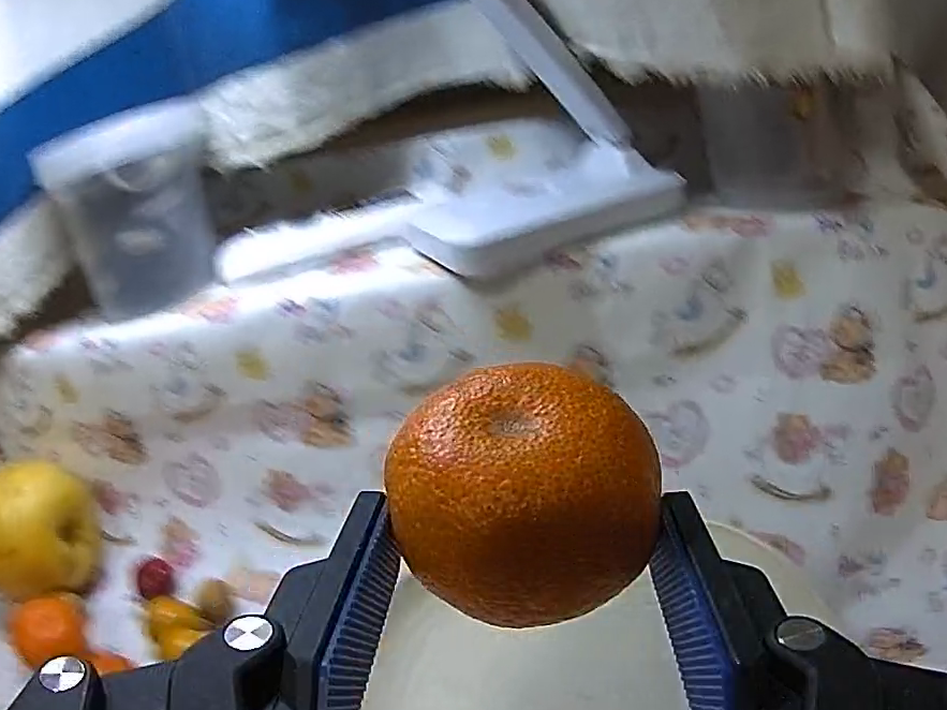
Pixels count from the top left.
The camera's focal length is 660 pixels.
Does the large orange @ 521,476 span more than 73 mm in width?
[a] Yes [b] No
[b] No

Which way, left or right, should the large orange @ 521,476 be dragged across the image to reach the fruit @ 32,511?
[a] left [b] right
[a] left

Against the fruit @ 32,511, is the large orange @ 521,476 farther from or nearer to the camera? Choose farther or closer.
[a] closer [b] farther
[a] closer

